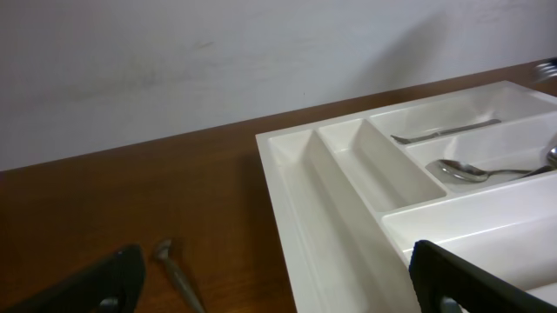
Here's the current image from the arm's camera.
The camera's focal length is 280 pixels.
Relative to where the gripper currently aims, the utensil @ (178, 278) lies 103 millimeters left and 168 millimeters down.
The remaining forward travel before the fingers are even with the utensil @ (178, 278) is 134 millimeters.
